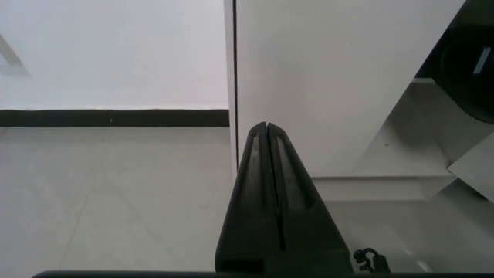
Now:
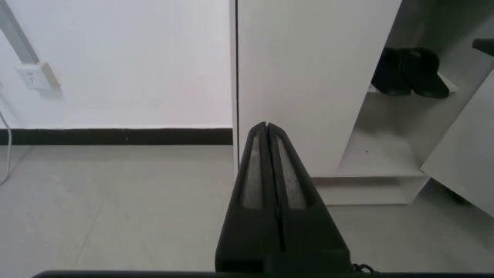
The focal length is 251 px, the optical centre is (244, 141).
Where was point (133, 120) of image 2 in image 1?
[115, 100]
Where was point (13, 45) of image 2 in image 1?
out of view
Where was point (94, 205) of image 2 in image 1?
[76, 200]
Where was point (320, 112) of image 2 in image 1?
[342, 110]
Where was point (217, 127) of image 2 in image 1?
[212, 108]
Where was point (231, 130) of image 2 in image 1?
[227, 111]
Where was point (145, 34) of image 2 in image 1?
out of view
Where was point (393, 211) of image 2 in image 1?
[408, 209]
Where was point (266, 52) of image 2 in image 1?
[276, 35]
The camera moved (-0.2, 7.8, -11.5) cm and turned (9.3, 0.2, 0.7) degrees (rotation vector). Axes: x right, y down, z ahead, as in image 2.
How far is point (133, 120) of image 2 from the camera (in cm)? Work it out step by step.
In image 1: (115, 100)
Lens distortion: small
Corrected for the turn = (115, 100) rotated by (-9.3, -0.2, -0.7) degrees = (115, 143)
Parallax in y = 143 − 120 = 23 px
Pixels from centre = 143 − 141 = 2 px
Depth = (focal length × move down − pixels from centre × move ahead) / parallax = (251 × 7.8 − 2 × (-11.5)) / 23 = (1957.8 − (-23)) / 23 = 1980.8 / 23 = 86.1 cm
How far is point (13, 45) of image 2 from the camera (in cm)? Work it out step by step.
In image 1: out of view, so can't triangulate
Depth by eye ≈ 69.1 cm
